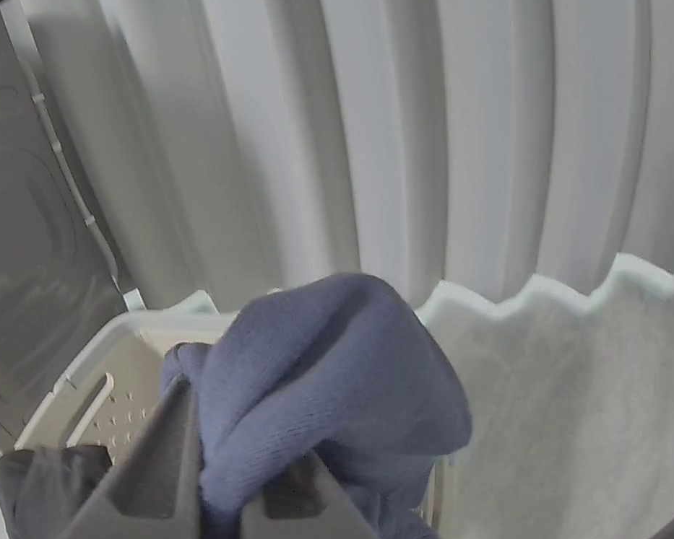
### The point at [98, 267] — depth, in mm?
~631 mm

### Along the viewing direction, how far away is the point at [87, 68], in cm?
~54.2 cm

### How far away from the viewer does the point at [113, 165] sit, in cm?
~65.9 cm

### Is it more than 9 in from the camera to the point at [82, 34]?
yes

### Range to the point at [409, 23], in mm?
~504 mm

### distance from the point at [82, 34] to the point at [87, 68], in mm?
~73 mm

